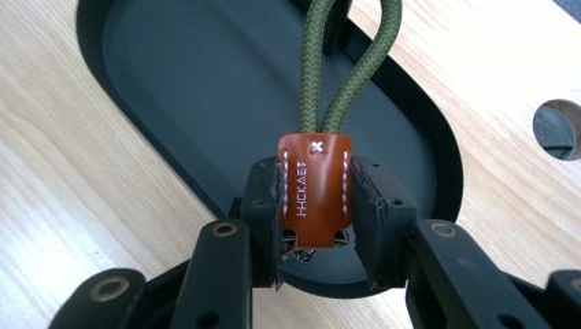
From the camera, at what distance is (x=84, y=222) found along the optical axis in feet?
0.665

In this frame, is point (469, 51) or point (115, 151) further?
point (469, 51)

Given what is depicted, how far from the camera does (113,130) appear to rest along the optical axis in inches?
8.44

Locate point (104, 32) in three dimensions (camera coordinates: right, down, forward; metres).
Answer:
(-0.142, -0.101, 0.227)

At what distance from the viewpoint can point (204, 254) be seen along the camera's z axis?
61mm

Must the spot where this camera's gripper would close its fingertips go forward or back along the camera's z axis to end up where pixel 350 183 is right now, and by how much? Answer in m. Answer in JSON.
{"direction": "back", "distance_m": 0.025}

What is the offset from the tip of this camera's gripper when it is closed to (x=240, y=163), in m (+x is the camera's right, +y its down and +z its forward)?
(-0.044, -0.007, 0.101)

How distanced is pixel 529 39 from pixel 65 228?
0.377 m

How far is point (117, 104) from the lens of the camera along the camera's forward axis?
0.713 feet

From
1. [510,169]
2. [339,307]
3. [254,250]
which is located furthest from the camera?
[510,169]

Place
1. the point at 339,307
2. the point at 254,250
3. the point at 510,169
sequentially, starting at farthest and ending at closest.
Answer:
the point at 510,169 > the point at 339,307 > the point at 254,250

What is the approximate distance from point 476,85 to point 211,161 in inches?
8.27

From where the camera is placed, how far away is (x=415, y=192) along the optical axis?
212 mm

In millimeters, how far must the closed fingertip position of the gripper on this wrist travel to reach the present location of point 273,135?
111

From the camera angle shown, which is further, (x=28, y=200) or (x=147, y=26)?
(x=147, y=26)

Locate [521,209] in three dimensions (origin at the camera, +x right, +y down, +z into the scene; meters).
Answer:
(0.168, 0.033, 0.215)

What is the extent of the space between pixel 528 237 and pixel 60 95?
0.354m

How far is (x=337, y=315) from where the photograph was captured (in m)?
0.198

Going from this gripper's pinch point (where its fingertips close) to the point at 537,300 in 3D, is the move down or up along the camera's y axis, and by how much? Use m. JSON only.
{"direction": "down", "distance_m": 0.021}

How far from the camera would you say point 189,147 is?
0.703 feet

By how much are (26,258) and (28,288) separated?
0.019 metres

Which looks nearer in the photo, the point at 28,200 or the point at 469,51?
the point at 28,200

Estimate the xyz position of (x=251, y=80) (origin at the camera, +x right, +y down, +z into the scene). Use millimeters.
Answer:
(-29, -63, 225)

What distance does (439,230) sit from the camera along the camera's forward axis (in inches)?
2.73

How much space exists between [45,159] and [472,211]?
1.004ft

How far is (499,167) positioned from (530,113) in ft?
0.173

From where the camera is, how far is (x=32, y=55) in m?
0.222
